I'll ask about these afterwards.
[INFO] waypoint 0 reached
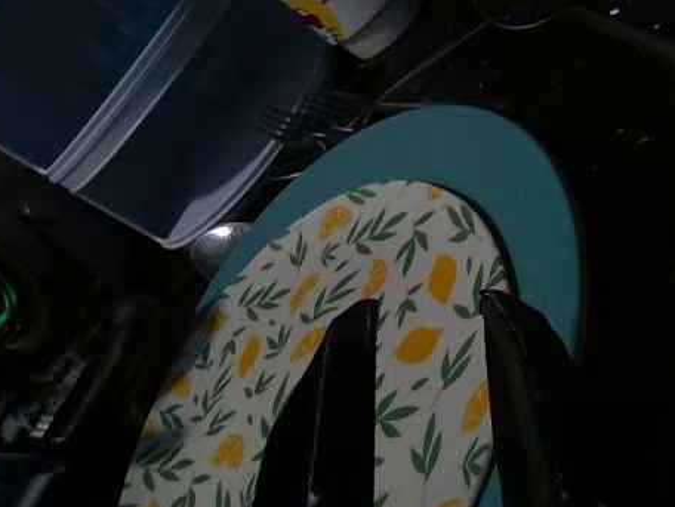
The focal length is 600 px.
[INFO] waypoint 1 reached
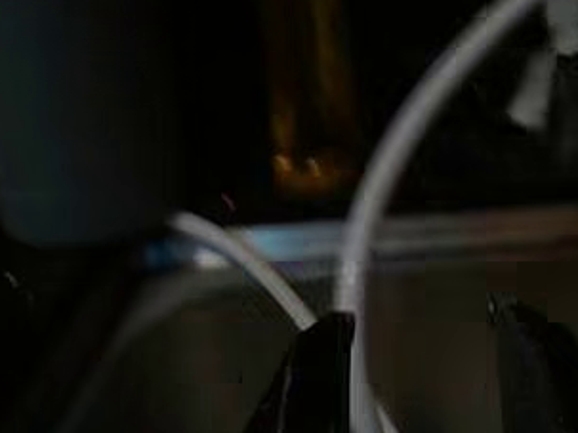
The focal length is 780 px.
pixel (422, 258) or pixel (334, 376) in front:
Pixel (334, 376)
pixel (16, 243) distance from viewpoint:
44.7 cm
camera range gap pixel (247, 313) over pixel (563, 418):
35.3 cm
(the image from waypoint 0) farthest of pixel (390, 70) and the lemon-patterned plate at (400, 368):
Pixel (390, 70)
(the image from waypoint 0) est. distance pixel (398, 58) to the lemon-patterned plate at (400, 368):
24.1 cm
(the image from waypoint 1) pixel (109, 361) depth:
38.7 cm
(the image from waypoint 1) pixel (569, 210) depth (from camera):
41.9 cm
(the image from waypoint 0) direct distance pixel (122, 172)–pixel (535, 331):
37.2 cm
